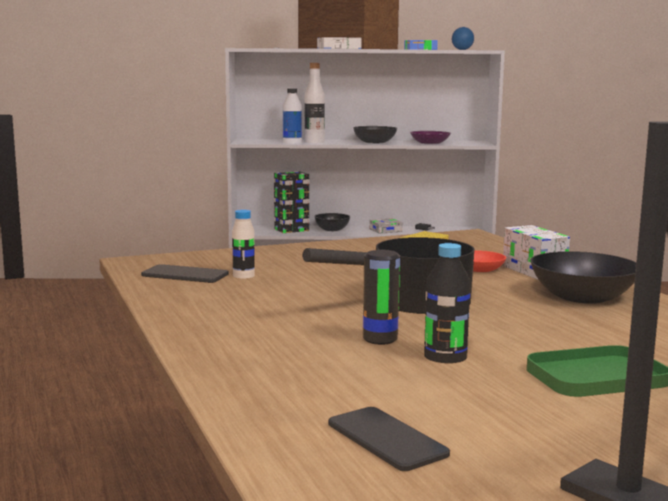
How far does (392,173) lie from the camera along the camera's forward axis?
2.654m

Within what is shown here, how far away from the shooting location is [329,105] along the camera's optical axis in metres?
2.605

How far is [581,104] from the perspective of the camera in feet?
13.149

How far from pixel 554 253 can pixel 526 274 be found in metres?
0.093

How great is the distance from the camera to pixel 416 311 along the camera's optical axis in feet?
4.646

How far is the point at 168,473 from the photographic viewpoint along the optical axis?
2239mm

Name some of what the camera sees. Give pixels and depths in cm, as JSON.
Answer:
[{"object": "can", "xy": [381, 296], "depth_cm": 124.3}, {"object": "phone", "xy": [185, 273], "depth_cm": 163.1}]

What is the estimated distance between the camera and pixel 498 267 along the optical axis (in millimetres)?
1731

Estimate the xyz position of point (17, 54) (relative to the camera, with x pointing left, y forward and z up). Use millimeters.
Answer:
(1457, 3928, 900)

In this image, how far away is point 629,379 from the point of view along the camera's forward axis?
79.3 centimetres

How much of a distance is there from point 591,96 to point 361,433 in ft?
11.153

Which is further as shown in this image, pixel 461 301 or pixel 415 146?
pixel 415 146

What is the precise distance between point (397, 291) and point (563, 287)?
1.175 ft

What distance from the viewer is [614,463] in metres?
0.902

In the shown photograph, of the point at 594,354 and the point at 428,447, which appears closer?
the point at 428,447

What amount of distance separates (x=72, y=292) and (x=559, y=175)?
2352 mm

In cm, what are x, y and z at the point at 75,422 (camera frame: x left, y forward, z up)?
(77.1, 254.7, -51.2)

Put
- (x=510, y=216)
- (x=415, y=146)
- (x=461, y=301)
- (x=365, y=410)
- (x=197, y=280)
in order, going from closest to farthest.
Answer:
(x=365, y=410) → (x=461, y=301) → (x=197, y=280) → (x=415, y=146) → (x=510, y=216)
